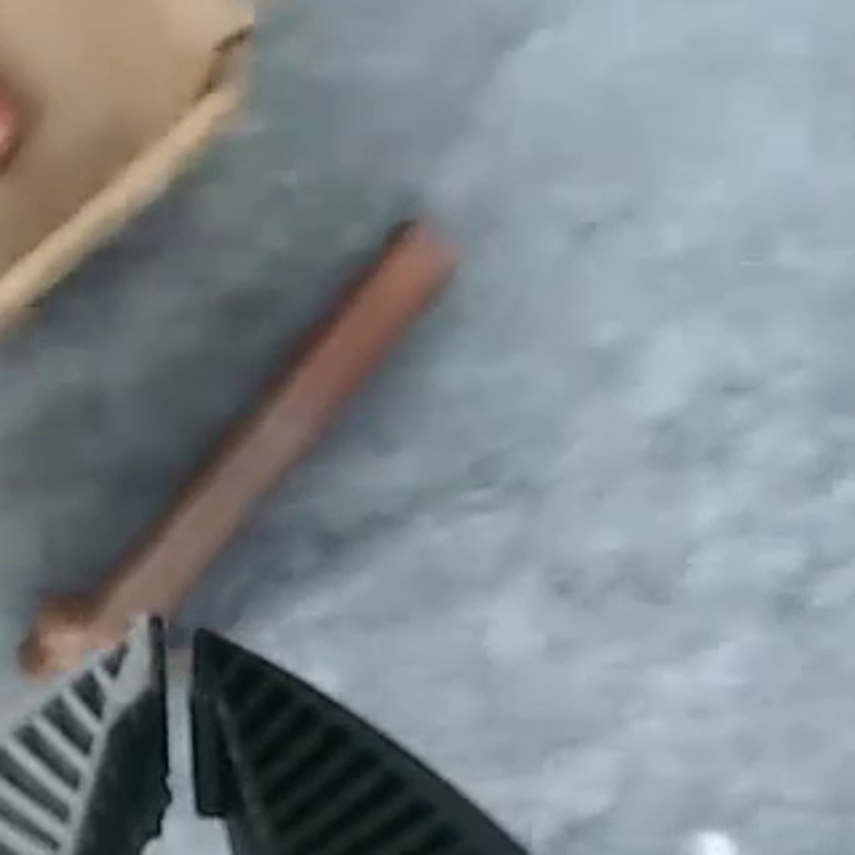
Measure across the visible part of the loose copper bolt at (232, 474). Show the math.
Real size ≈ 7.3 cm
Edges: (43, 675), (446, 247)
Apparent size = √((446 − 43)² + (675 − 247)²) = 588 px
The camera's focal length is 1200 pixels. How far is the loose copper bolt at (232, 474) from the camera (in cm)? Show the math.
Distance from the camera = focal length × real size ÷ apparent size = 1200 × 7.3 ÷ 588 = 14.9 cm
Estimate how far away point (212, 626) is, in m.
0.154
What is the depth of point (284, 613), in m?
0.155
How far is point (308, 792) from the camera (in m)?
0.101
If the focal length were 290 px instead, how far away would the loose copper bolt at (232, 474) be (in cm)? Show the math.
Distance from the camera = focal length × real size ÷ apparent size = 290 × 7.3 ÷ 588 = 3.6 cm
